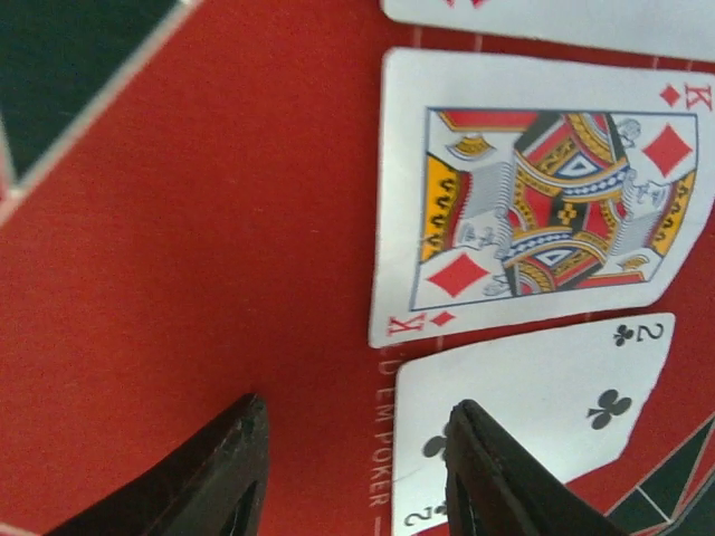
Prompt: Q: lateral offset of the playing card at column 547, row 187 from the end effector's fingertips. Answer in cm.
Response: 3.9 right

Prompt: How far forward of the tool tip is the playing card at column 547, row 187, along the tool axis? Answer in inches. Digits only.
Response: 0.9

